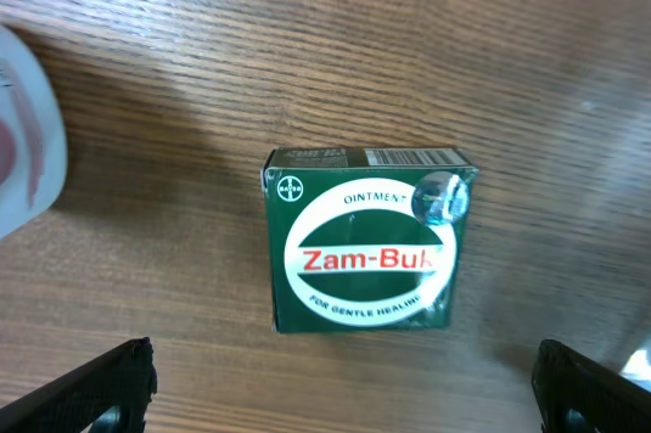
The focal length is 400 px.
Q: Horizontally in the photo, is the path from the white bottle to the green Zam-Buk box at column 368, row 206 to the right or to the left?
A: Right.
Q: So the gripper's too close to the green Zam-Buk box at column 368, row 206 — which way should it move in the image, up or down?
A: Down.
